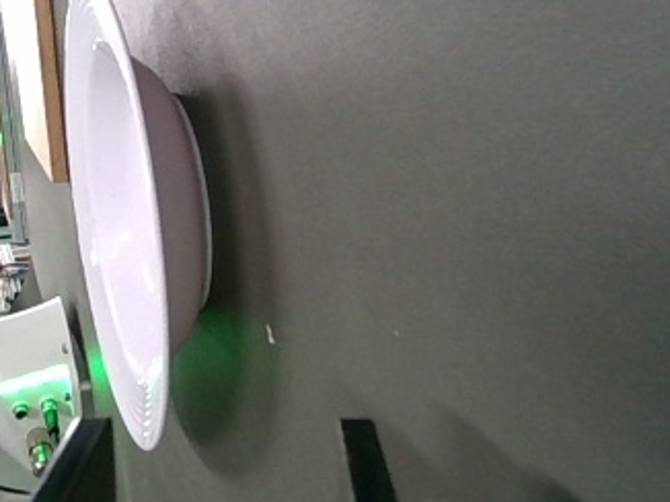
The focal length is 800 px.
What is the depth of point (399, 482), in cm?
20.3
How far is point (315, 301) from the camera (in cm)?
24.0
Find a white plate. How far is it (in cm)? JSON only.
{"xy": [124, 196], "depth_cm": 42.1}
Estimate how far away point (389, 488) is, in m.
0.129
